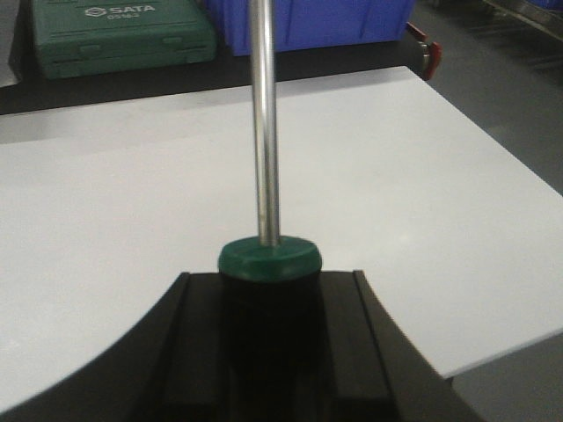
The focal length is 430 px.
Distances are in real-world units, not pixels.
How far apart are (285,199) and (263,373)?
597 mm

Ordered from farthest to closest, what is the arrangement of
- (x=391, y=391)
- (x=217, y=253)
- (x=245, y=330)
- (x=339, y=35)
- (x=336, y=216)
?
(x=339, y=35)
(x=336, y=216)
(x=217, y=253)
(x=245, y=330)
(x=391, y=391)

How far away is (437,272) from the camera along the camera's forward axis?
613 mm

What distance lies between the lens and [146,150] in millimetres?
759

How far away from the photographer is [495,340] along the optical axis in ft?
1.78

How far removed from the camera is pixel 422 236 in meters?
0.66

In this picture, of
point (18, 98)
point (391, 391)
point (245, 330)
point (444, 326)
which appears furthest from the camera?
point (18, 98)

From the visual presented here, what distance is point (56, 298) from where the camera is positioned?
538 mm

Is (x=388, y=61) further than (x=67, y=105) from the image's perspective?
Yes

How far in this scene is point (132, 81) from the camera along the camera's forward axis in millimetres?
873

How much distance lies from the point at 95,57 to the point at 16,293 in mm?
478

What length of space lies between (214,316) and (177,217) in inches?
22.62

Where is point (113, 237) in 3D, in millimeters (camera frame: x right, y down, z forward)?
(-225, 66, 613)

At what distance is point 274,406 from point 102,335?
1.578 ft

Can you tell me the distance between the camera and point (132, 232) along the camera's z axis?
62.4 cm

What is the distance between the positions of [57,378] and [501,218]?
26.16 inches

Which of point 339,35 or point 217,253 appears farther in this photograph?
point 339,35

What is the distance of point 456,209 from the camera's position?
71.2cm

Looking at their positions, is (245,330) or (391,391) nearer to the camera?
(391,391)

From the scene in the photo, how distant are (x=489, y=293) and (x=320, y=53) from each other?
25.42 inches

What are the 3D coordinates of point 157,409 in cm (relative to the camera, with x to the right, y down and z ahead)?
(-1.7, 3.3, 6.5)

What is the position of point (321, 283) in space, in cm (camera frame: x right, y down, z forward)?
(1.2, 2.2, 10.5)

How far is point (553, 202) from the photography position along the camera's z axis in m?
0.74
